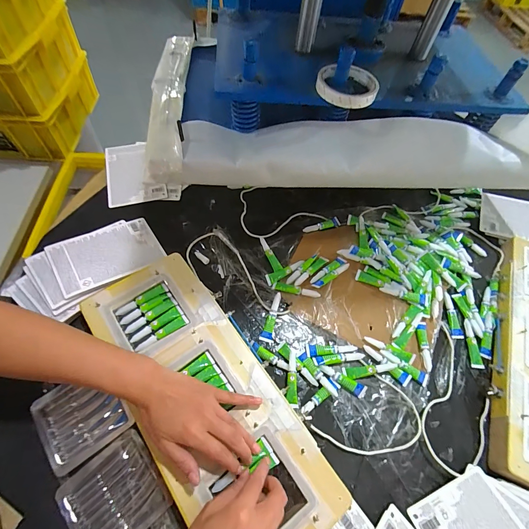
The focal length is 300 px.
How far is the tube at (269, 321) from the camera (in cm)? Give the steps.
Endpoints: (278, 292), (269, 343)
Actual size ≈ 8.6 cm
Size in pixels = √((278 - 269)² + (343 - 292)²) = 52 px
Depth = focal length × actual size / size in pixels = 300 × 8.6 / 52 = 49.6 cm
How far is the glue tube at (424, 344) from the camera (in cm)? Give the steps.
Endpoints: (420, 323), (428, 372)
Actual size ≈ 8.3 cm
Size in pixels = √((428 - 420)² + (372 - 323)²) = 50 px
Depth = focal length × actual size / size in pixels = 300 × 8.3 / 50 = 49.8 cm
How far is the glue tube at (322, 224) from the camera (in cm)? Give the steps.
Endpoints: (302, 231), (339, 221)
Actual size ≈ 7.6 cm
Size in pixels = √((339 - 302)² + (231 - 221)²) = 38 px
Depth = focal length × actual size / size in pixels = 300 × 7.6 / 38 = 60.0 cm
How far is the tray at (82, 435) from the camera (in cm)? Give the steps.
Endpoints: (49, 462), (125, 403)
Actual size ≈ 13.0 cm
Size in pixels = √((125 - 49)² + (462 - 403)²) = 96 px
Depth = focal length × actual size / size in pixels = 300 × 13.0 / 96 = 40.6 cm
